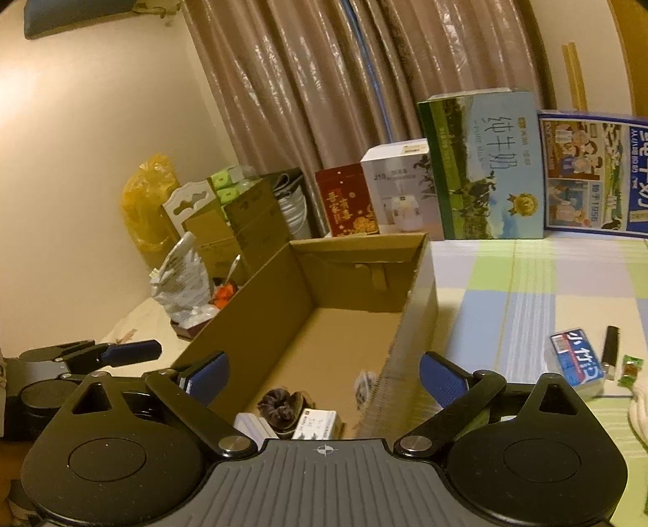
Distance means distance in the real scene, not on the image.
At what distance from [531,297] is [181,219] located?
145.1cm

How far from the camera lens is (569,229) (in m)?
0.461

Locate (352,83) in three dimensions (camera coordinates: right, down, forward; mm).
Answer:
(141, -891, 1341)

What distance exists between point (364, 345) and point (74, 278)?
153.7cm

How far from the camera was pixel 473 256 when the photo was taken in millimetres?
511

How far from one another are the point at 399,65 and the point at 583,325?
132.6cm

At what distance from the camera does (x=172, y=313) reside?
1102mm

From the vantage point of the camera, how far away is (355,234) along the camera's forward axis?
0.683 m

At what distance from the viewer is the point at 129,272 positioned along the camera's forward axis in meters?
1.463

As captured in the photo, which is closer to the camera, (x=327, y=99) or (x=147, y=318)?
(x=147, y=318)

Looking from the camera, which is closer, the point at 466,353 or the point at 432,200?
the point at 466,353

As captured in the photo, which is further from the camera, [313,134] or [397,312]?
[313,134]

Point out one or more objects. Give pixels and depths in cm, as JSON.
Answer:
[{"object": "blue packet", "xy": [577, 362], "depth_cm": 23.4}]

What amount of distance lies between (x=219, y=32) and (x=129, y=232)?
1.338m

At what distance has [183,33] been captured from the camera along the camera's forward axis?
1539 millimetres

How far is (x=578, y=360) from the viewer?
23.5 centimetres

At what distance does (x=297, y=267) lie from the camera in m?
0.486

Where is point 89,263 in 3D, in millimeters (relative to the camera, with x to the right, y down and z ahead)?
(-1211, -19, 1268)
